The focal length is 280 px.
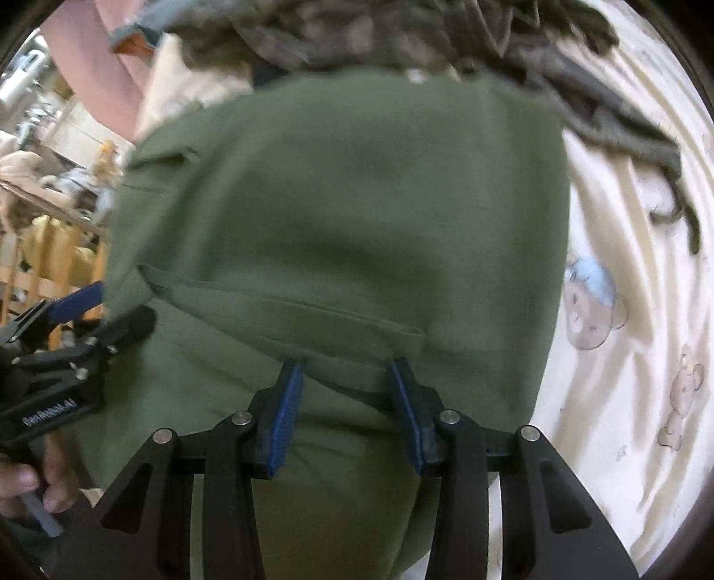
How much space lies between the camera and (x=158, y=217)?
135 millimetres

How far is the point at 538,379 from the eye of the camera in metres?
0.097

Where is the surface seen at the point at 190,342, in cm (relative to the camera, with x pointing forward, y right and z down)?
(12.6, -8.0, 2.4)

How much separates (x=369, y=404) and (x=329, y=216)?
0.083 metres

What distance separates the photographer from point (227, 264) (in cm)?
12.8

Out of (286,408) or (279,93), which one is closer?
(286,408)

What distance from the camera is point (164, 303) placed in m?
0.135

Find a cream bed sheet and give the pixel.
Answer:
(625, 357)

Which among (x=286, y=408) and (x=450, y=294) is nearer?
(x=286, y=408)

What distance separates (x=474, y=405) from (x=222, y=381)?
4.55 inches

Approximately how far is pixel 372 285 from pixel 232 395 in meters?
0.082

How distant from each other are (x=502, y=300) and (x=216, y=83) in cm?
37.3

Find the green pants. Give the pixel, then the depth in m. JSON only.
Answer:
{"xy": [338, 214], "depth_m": 0.116}

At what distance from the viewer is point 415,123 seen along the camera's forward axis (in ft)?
0.360

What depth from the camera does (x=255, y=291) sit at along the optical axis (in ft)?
0.405

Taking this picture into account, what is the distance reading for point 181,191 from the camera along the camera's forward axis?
13.1 cm

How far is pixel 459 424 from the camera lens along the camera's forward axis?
0.237 feet

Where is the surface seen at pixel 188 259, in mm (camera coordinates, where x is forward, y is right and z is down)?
(132, -86, -20)
